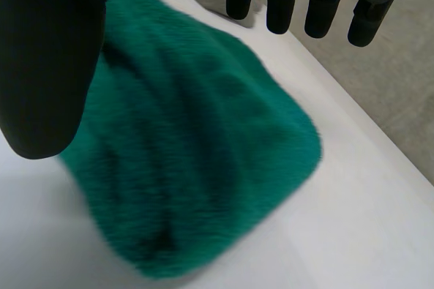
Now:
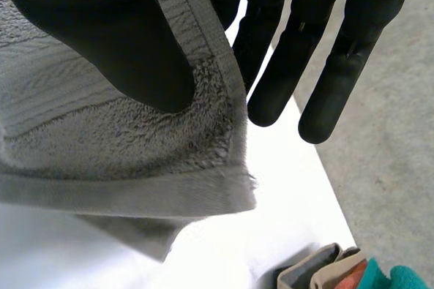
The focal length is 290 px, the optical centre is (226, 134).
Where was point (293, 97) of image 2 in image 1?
[431, 184]
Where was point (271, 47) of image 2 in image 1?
[381, 131]
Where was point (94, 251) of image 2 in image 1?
out of view
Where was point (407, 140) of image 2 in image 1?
out of view
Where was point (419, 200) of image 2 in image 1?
out of view
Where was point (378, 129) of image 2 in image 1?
out of view
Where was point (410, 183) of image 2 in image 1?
out of view
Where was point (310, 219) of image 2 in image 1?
out of view
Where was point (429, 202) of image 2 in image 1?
out of view
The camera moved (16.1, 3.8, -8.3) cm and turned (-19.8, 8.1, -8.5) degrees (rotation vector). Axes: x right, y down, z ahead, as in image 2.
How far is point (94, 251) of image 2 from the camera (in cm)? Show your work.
In image 1: out of view, so can't triangulate
Estimated depth: about 26.1 cm
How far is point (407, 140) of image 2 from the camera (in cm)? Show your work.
In image 1: out of view, so can't triangulate
Estimated depth: about 60.1 cm
